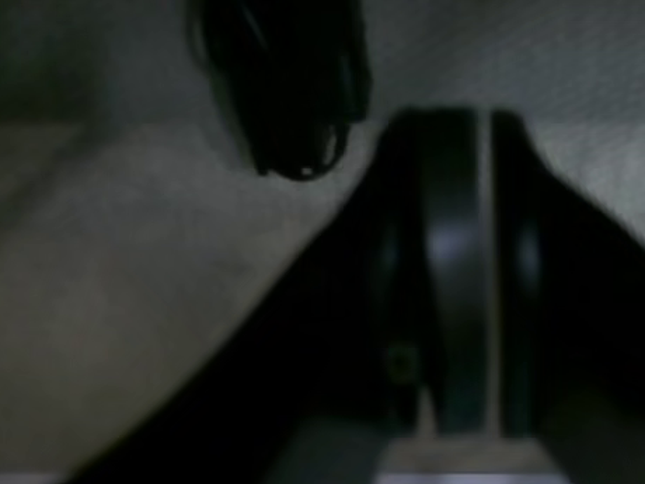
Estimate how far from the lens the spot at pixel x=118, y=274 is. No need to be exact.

Depth: 80 centimetres.

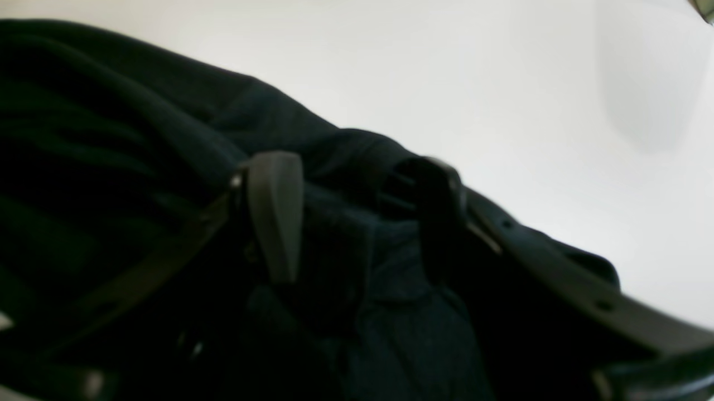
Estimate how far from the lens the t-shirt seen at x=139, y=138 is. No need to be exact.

Depth: 13 centimetres.

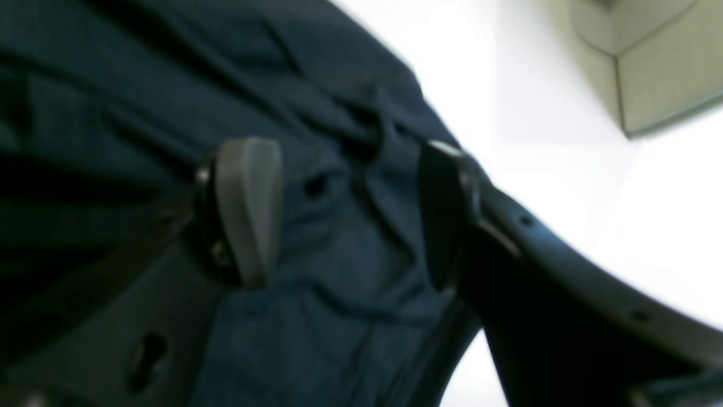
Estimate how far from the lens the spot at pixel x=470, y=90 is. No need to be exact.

Depth: 29 centimetres.

